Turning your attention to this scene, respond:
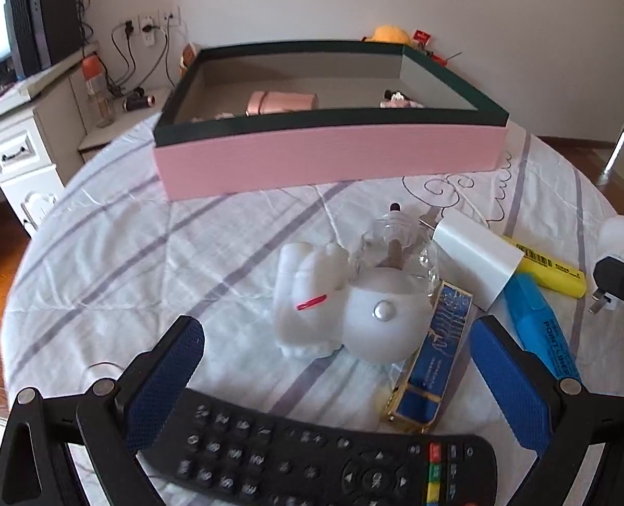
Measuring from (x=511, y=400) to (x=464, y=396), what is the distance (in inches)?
2.61

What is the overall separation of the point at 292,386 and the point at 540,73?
7.009 ft

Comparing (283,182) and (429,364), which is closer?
(429,364)

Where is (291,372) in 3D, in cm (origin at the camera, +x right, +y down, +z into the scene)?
(-1.0, 5.6, 14.2)

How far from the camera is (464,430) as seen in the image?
0.119m

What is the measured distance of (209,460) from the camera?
0.334 ft

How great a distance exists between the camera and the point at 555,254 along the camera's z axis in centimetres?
18.5

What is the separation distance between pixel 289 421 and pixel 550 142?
255.9 cm

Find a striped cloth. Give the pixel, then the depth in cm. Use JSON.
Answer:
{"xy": [133, 258], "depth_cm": 18.4}

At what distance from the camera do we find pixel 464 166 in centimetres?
24.6

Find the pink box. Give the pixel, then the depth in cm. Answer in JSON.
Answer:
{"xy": [331, 159], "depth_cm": 22.3}

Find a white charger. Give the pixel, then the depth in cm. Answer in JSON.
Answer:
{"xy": [477, 258], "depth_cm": 14.8}

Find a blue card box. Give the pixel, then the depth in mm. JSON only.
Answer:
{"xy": [433, 362], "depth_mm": 132}

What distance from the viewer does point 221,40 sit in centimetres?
102.8

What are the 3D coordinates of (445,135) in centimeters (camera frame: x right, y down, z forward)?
(10.3, -9.0, 22.1)

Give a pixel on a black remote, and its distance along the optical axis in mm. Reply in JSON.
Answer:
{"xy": [316, 456], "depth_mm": 106}

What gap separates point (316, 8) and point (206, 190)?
3.955 feet

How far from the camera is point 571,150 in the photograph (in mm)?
1828

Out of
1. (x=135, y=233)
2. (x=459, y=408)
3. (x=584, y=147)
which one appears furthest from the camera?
(x=584, y=147)

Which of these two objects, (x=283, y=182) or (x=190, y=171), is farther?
(x=283, y=182)

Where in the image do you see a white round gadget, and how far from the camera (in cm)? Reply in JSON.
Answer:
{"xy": [383, 320], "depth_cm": 11.8}

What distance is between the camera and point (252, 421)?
115 mm

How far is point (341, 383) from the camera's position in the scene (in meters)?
0.139
